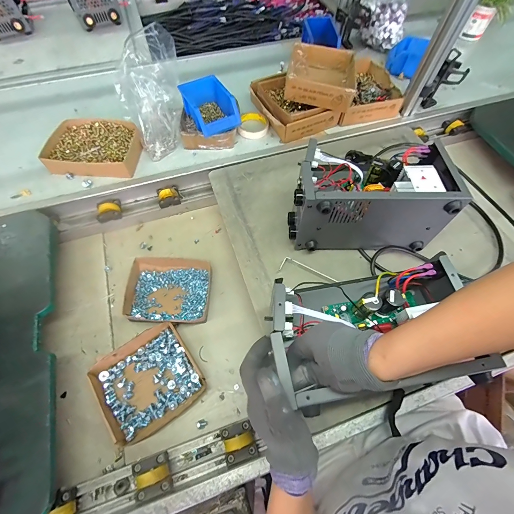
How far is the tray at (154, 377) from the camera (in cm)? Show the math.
Opposite edges: (102, 413), (193, 358)
Physical size ~ 20.1 cm
Size in the image = sqrt((193 - 102)**2 + (413 - 358)**2) = 106 px
Focal length ~ 270 px
Distance from the camera = focal length * physical size / size in the image = 270 * 20.1 / 106 = 51.2 cm
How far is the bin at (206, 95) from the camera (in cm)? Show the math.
Opposite edges: (201, 77), (219, 134)
Physical size ~ 15.2 cm
Size in the image = sqrt((219 - 201)**2 + (134 - 77)**2) = 60 px
Distance from the camera = focal length * physical size / size in the image = 270 * 15.2 / 60 = 68.4 cm
